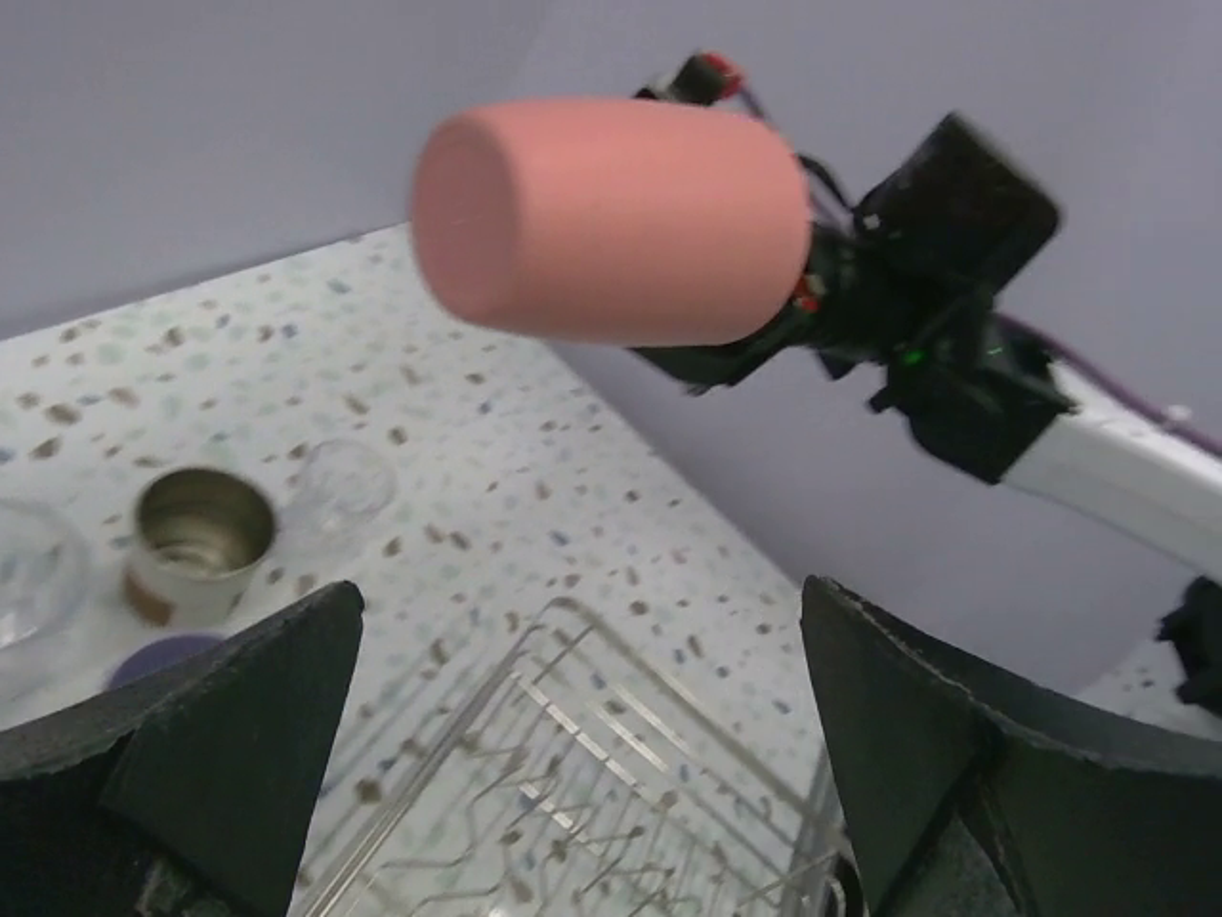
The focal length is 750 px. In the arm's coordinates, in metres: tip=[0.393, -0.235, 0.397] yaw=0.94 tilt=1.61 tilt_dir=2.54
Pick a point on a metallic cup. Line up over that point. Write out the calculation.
Metallic cup: at (205, 524)
Where the gripper would land: below the picture
Gap right in the picture ≈ -0.091 m
Gap up in the picture ≈ 0.218 m
Picture right, in the arm's axes = (cos(yaw), sin(yaw)) = (cos(0.94), sin(0.94)) = (0.590, 0.808)
Picture up, in the arm's axes = (-sin(yaw), cos(yaw)) = (-0.808, 0.590)
Move = gap right * picture right + gap up * picture up = -0.091 * (0.590, 0.808) + 0.218 * (-0.808, 0.590) = (-0.230, 0.055) m
Goal = tip + move = (0.393, -0.235) + (-0.230, 0.055) = (0.163, -0.180) m
Length of the move = sqrt((-0.230)^2 + 0.055^2) = 0.236 m
Lined up before the move (within 0.02 m)? 0.236 >= 0.02, so no
